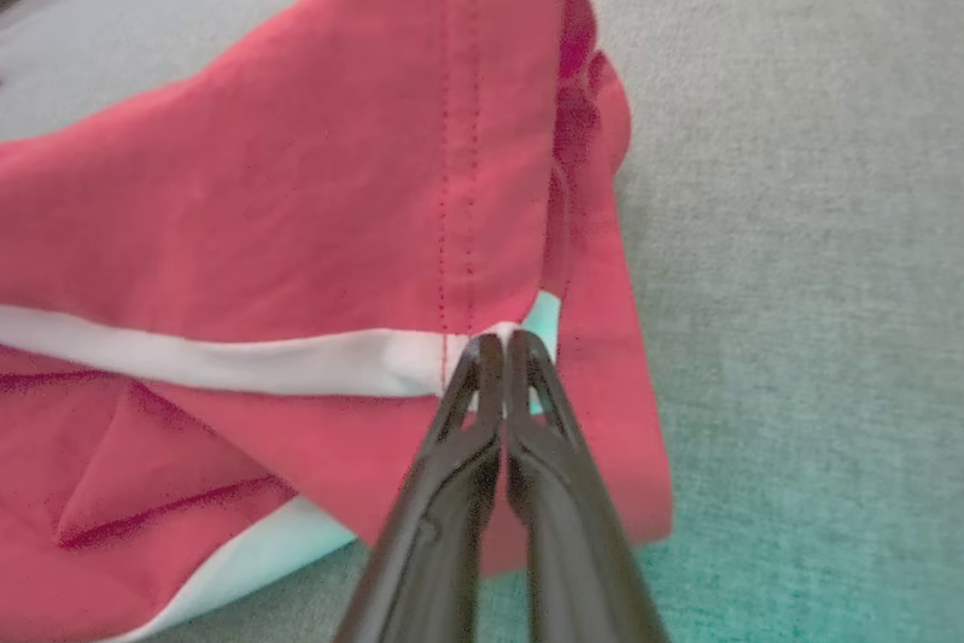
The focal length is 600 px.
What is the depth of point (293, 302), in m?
0.125
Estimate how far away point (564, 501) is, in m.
0.069
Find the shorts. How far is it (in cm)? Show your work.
Location: (264, 167)
Edge pixels: (135, 98), (208, 608)
Size in pixels = sqrt((208 - 135)^2 + (608 - 98)^2) = 515 px
True size ≈ 10.8 cm
Depth = focal length * true size / size in pixels = 600 * 10.8 / 515 = 12.6 cm
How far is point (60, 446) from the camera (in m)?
0.140
